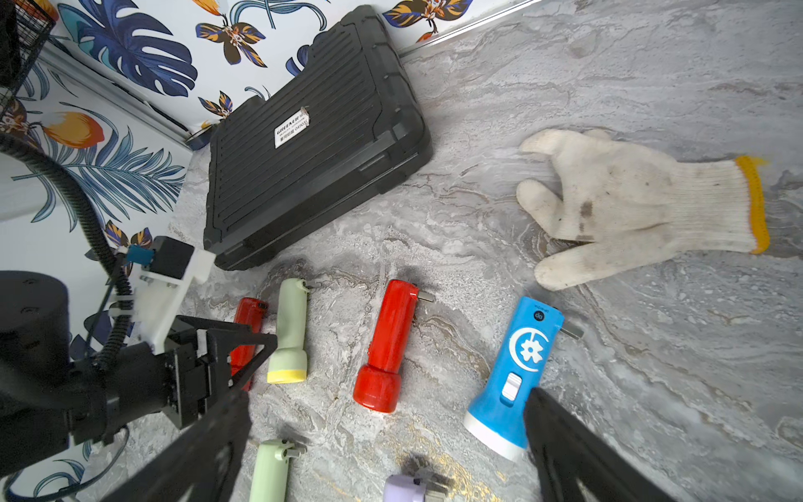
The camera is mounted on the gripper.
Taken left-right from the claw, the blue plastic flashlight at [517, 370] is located 10.5cm right.
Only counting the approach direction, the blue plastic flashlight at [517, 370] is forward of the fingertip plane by 10.3cm.
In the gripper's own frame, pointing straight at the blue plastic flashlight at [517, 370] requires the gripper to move down.
